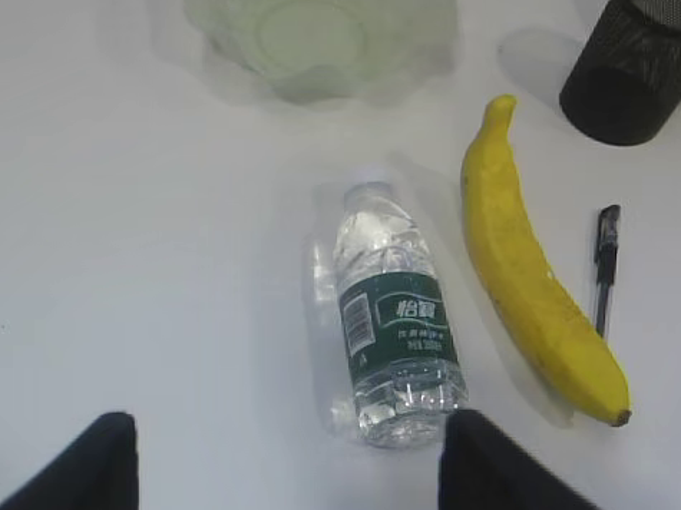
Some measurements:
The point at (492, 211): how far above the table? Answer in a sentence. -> Its height is 4.0 cm.
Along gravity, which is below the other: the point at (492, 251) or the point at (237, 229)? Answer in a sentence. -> The point at (237, 229) is lower.
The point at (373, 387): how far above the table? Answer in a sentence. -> Its height is 4.7 cm.
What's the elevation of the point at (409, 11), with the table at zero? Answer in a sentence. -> Its height is 1.6 cm.
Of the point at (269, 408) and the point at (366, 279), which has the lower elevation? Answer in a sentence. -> It's the point at (269, 408).
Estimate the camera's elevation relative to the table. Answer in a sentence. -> The camera is at 38.1 cm.
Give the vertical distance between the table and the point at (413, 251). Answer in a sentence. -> Its height is 5.5 cm.
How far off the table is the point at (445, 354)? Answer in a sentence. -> Its height is 5.5 cm.
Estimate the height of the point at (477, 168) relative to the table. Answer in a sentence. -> Its height is 5.3 cm.
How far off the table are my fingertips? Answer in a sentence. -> The tips are 26.3 cm up.
